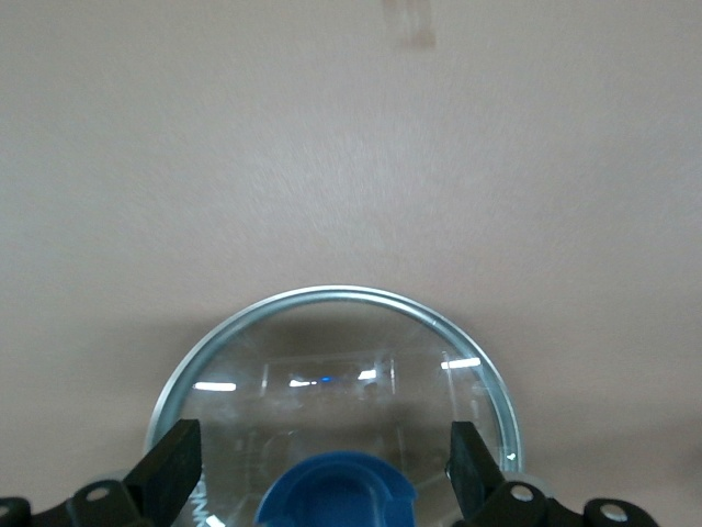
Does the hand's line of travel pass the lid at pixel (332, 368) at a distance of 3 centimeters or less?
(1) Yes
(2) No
(1) Yes
